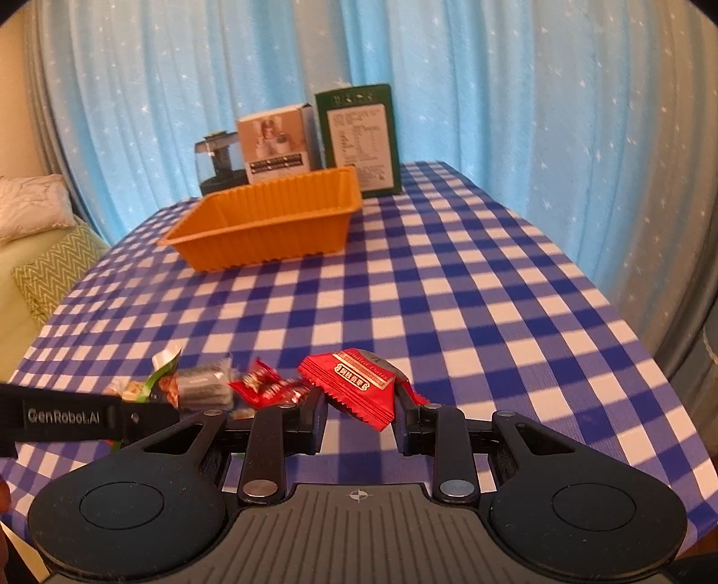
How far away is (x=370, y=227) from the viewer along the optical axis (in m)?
0.479

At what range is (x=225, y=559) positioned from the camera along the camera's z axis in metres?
0.037

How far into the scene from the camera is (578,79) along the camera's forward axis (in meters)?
0.546

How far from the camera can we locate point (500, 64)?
0.609 metres

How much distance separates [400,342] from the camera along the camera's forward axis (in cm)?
28.9

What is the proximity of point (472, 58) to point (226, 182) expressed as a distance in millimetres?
684

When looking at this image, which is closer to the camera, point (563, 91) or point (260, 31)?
point (563, 91)

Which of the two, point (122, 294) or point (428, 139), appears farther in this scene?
point (428, 139)

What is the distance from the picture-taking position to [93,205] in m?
1.141

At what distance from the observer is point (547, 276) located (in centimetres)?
33.4

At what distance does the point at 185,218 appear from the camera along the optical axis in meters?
0.453

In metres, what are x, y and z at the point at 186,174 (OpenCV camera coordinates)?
(-0.608, -0.483, 1.005)

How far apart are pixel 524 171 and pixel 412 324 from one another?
2.364ft

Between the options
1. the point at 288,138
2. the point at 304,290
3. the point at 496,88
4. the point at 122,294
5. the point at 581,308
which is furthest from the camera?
the point at 496,88

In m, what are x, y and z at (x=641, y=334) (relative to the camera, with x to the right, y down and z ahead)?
(1.028, 0.084, 0.898)

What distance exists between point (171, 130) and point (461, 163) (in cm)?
94.7

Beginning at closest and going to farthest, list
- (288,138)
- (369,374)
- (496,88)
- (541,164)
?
(369,374) < (288,138) < (496,88) < (541,164)

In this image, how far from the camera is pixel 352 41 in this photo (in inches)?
26.26

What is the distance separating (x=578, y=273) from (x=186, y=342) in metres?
0.445

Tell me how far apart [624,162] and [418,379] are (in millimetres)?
943

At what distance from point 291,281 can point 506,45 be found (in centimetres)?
77.6

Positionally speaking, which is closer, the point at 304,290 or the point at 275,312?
the point at 275,312

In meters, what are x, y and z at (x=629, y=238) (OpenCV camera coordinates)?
(0.877, -0.235, 0.806)
